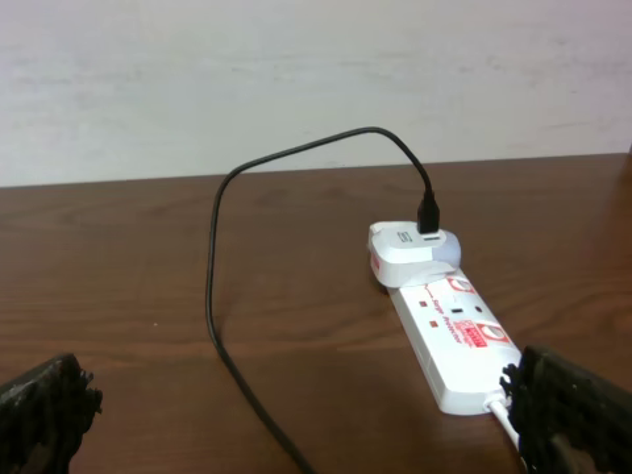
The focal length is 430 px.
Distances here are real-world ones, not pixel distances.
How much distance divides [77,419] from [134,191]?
51.9 centimetres

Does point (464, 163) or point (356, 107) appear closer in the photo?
point (356, 107)

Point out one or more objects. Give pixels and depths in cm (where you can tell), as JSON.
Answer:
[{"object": "socket", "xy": [453, 331], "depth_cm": 30.3}, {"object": "charger cable", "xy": [211, 265]}]

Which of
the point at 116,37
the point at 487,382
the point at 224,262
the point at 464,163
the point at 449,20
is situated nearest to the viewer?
the point at 487,382

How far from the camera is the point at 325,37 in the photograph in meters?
0.531

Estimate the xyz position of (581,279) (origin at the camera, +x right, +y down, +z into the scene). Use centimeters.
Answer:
(23.8, 3.8, 39.7)

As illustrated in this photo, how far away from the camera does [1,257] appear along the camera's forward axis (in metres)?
0.427

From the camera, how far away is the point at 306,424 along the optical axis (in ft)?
0.872

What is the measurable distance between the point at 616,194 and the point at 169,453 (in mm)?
575

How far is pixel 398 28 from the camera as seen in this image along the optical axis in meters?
0.539

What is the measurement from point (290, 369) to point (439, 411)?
10.2 cm

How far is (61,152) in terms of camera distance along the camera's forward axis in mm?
557

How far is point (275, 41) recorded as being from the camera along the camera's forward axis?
0.524 metres

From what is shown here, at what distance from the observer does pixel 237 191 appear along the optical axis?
1.819 feet

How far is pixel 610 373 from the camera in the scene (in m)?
0.306

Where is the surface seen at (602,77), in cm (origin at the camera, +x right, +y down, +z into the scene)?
(39.5, -22.1, 60.8)

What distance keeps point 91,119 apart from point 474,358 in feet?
1.731
